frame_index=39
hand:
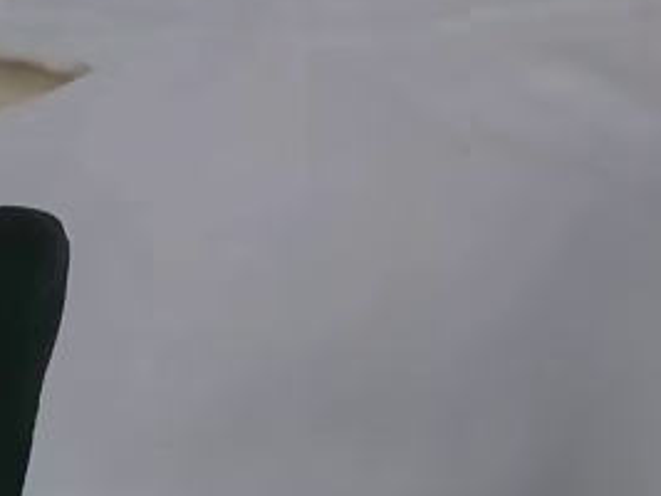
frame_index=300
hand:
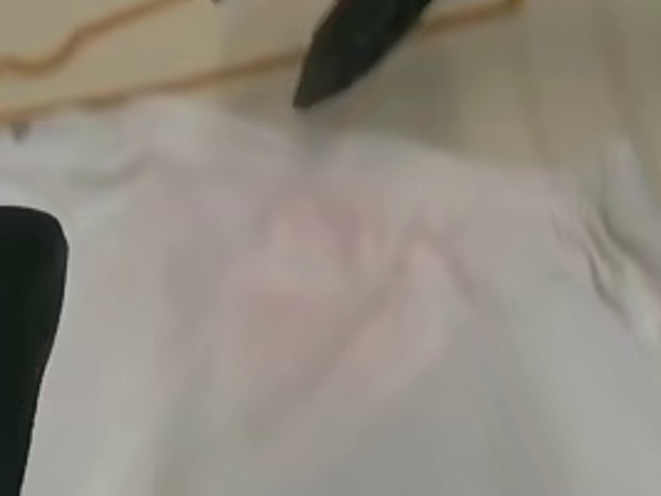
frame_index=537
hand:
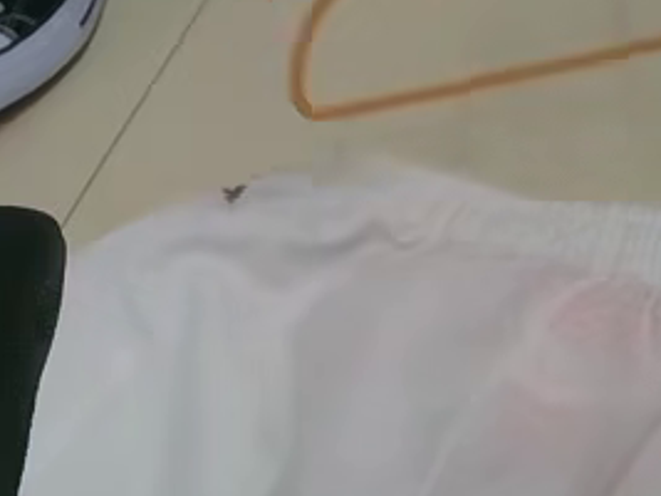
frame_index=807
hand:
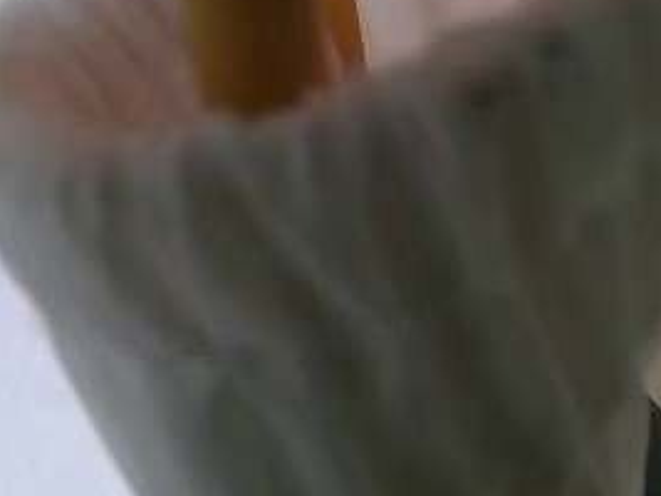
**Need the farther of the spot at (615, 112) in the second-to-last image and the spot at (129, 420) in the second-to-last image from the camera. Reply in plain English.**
It's the spot at (615, 112) in the second-to-last image.

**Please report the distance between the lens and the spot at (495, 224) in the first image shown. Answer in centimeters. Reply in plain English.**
25.9 centimetres or so.

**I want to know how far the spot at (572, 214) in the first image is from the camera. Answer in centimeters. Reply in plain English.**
25.7 centimetres from the camera.

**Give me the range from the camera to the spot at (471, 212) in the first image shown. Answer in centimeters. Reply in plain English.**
Around 26.3 centimetres.

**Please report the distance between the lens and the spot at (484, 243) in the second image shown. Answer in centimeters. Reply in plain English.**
Somewhere near 31.1 centimetres.

